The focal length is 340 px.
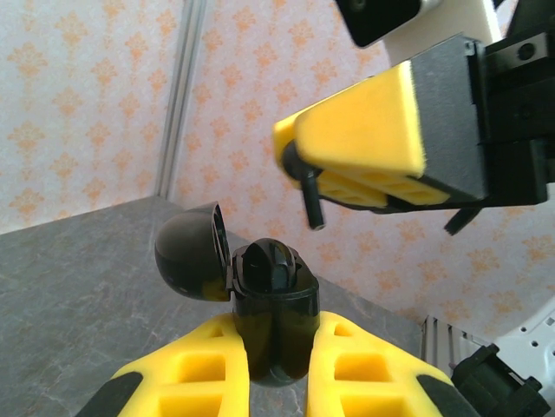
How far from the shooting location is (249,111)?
2.609 feet

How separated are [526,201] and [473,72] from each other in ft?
0.170

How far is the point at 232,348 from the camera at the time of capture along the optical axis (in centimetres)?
7.5

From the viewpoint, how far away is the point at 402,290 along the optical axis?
0.732 m

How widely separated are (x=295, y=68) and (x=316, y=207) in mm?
682

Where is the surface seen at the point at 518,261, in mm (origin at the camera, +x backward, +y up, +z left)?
(-630, -98, -457)

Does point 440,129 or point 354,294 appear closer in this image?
point 440,129

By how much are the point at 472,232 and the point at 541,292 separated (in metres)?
0.160

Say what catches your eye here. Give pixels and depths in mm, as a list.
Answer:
- black earbud (310,198): 118 mm
- black charging case (274,300): 81 mm

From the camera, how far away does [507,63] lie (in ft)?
0.429

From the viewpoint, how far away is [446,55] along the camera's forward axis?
110mm

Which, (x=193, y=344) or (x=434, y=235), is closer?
(x=193, y=344)

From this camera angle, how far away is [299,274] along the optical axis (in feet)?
0.292

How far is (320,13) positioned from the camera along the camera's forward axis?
0.684 m

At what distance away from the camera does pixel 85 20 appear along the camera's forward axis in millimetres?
595

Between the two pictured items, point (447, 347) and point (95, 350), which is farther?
point (447, 347)

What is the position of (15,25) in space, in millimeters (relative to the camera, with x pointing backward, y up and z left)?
(-510, 276, 389)

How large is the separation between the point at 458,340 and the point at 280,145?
0.707 metres
